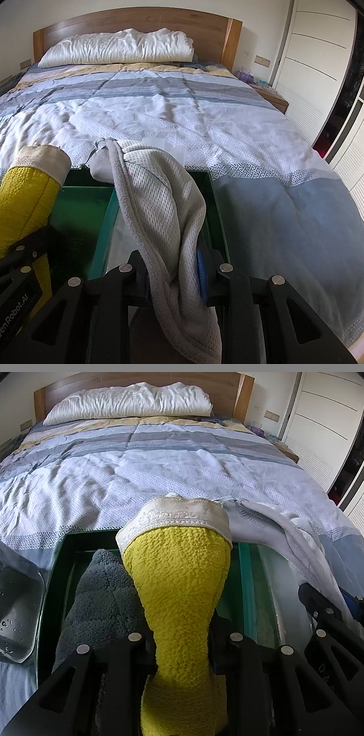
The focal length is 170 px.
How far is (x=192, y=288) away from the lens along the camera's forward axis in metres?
0.073

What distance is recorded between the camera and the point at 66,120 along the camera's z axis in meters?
0.304

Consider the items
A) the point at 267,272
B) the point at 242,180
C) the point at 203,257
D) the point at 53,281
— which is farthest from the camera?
the point at 242,180

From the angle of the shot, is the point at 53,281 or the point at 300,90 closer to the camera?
the point at 53,281

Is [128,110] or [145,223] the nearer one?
[145,223]

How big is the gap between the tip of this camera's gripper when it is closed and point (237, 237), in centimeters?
7.6

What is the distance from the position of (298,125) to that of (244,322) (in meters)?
1.471

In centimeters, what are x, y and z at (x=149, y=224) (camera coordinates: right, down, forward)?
(-1.7, 2.2, 8.9)

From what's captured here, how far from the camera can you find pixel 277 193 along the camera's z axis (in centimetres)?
22.6

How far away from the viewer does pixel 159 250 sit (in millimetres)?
85

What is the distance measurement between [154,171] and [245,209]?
137 millimetres

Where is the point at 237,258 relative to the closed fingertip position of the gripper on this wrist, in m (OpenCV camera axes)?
(0.059, 0.030, 0.023)

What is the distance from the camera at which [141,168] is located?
0.338 feet

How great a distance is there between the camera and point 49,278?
9.0cm

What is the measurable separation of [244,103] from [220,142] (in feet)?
0.992

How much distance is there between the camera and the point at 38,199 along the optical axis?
3.64 inches

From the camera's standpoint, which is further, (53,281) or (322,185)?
(322,185)

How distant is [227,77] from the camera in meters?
0.774

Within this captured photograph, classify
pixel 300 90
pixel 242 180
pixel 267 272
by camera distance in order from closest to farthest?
1. pixel 267 272
2. pixel 242 180
3. pixel 300 90

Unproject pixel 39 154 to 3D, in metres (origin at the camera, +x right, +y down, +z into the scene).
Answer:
(-0.111, -0.024, 0.100)

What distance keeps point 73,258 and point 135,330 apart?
0.104 metres

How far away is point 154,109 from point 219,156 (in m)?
0.196

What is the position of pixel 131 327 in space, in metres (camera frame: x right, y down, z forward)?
(-0.027, 0.079, 0.067)

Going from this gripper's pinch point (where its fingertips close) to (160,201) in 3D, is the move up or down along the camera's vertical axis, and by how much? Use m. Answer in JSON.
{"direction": "up", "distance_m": 0.033}

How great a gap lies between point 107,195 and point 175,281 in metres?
0.138

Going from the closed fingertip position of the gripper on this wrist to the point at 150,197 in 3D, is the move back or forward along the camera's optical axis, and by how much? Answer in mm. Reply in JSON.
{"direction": "back", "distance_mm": 31}

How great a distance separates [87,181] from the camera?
18.6cm
